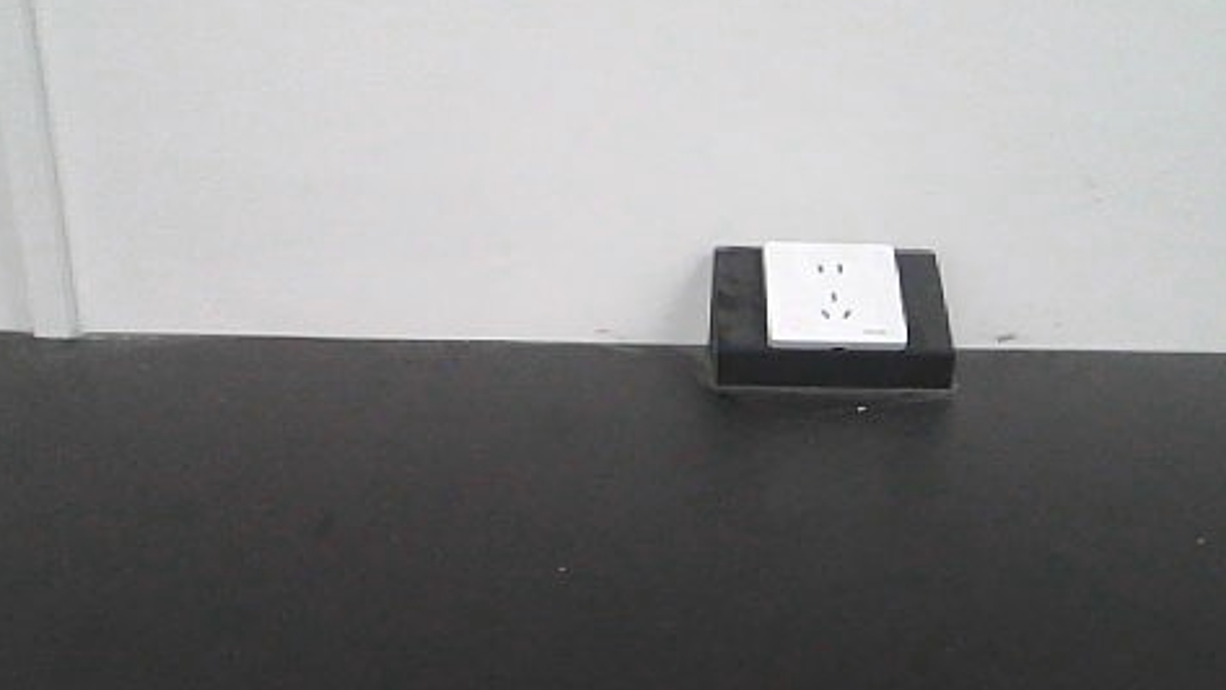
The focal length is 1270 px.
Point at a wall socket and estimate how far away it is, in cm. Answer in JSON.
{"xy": [835, 294], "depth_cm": 80.6}
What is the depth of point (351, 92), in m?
0.812
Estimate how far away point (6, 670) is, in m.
0.471
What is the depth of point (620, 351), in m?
0.861
